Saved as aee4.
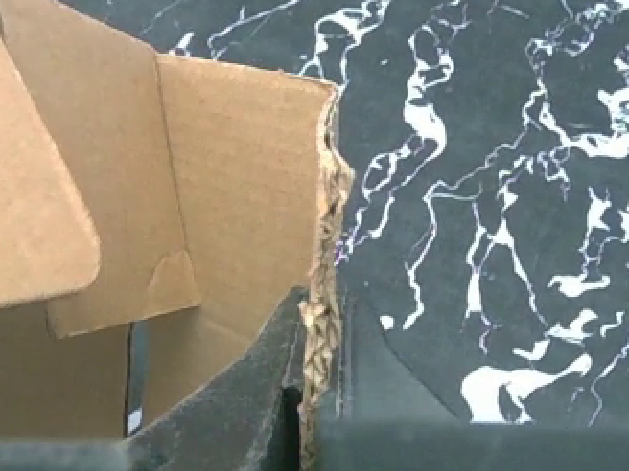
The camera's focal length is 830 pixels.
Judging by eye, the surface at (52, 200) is 13 centimeters from the camera.
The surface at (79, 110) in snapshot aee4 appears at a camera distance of 16 centimeters.
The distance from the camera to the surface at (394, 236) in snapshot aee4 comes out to 34 centimeters.
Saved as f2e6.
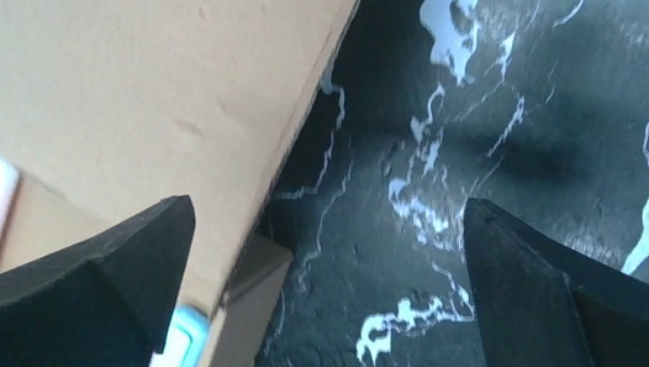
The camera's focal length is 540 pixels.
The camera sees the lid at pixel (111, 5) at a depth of 22 centimeters.
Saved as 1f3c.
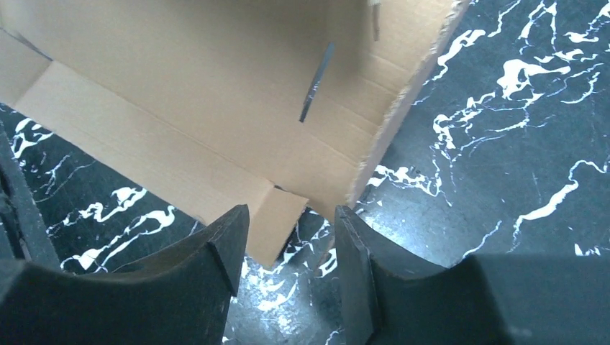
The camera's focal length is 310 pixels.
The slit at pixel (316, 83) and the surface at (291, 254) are 13 centimeters apart.
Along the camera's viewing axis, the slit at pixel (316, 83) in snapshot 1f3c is 22 centimeters out.
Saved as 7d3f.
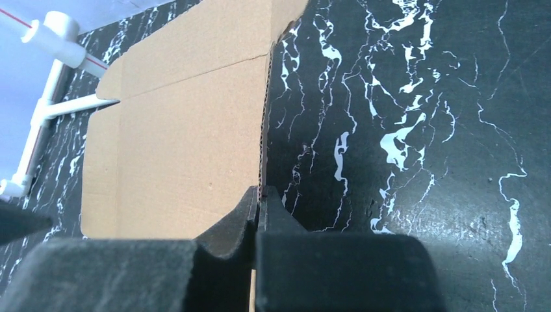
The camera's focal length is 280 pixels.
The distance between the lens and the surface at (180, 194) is 22 centimeters.
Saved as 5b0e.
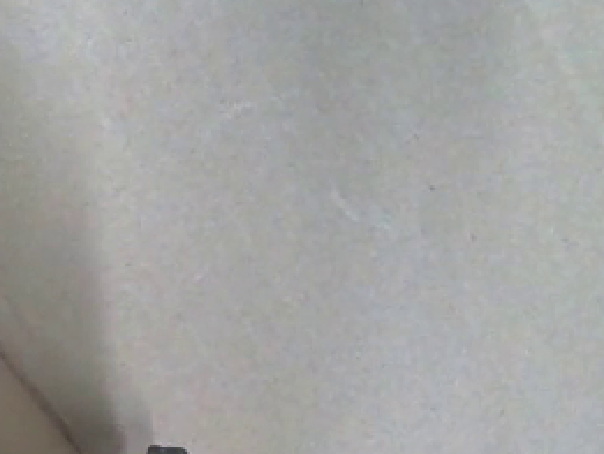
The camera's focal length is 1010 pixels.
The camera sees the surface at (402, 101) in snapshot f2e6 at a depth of 23 centimeters.
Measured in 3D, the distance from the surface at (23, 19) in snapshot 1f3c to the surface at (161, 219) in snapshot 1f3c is 24 centimeters.
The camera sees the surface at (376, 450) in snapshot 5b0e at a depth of 17 centimeters.
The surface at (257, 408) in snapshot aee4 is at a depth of 9 centimeters.
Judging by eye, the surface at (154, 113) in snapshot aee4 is 17 centimeters from the camera.
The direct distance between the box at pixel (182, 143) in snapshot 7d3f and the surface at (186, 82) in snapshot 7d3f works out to 5 centimeters.
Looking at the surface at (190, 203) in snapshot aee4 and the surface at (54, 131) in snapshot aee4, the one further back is the surface at (190, 203) in snapshot aee4.
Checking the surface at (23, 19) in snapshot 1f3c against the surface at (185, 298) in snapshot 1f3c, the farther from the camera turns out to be the surface at (23, 19) in snapshot 1f3c.
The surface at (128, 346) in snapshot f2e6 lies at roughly 11 centimeters from the camera.
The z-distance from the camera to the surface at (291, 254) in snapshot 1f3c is 25 centimeters.
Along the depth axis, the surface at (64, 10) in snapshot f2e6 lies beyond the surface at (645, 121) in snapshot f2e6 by 3 centimeters.
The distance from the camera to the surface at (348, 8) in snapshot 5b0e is 16 centimeters.
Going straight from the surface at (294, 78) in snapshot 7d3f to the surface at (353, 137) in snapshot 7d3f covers 11 centimeters.
